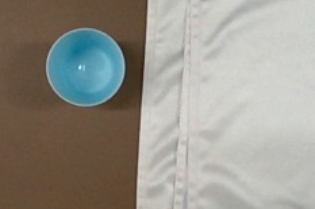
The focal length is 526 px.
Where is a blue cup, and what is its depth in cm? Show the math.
Pixel: (85, 66)
Edges: (86, 29), (86, 107)
Apparent size = 107 - 29 = 78 px
Actual size ≈ 8.3 cm
Depth = focal length × actual size / apparent size = 526 × 8.3 / 78 = 56.0 cm
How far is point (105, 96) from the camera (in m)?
0.56
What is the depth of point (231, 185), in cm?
59.7
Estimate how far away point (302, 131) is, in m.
0.59
